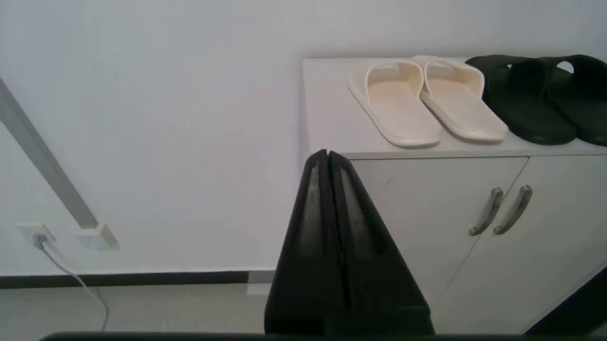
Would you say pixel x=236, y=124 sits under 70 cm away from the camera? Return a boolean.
true
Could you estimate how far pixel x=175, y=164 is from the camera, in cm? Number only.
63.1
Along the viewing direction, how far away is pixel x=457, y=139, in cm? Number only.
32.8
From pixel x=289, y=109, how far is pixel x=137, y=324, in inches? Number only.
27.8
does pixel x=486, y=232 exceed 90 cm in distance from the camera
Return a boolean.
false
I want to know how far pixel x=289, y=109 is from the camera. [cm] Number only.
56.2
